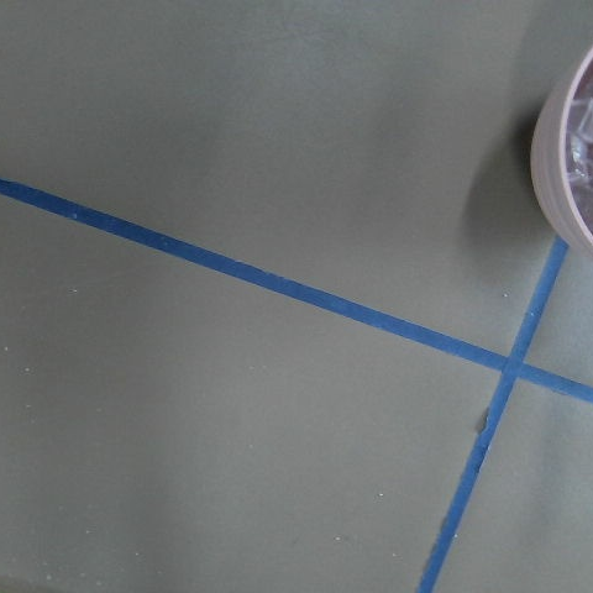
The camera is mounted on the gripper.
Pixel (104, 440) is 0.0 cm above the table.
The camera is 34.5 cm above the table.
